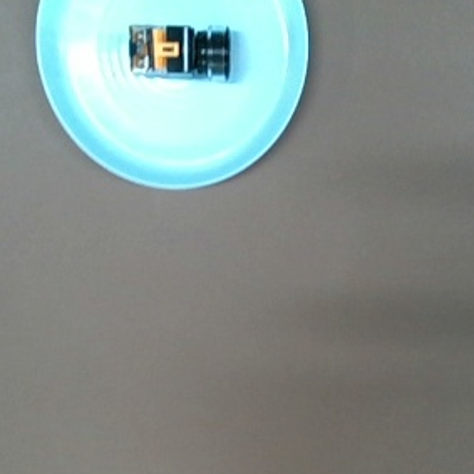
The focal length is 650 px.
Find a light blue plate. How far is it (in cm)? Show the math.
Pixel: (159, 133)
Endpoints: (37, 56), (307, 56)
Size in pixels = 307 - 37 = 270 px
Physical size: about 18.5 cm
Distance = focal length * physical size / size in pixels = 650 * 18.5 / 270 = 44.5 cm
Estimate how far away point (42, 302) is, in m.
0.516
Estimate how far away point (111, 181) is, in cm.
48.6
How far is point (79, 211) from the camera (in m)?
0.494
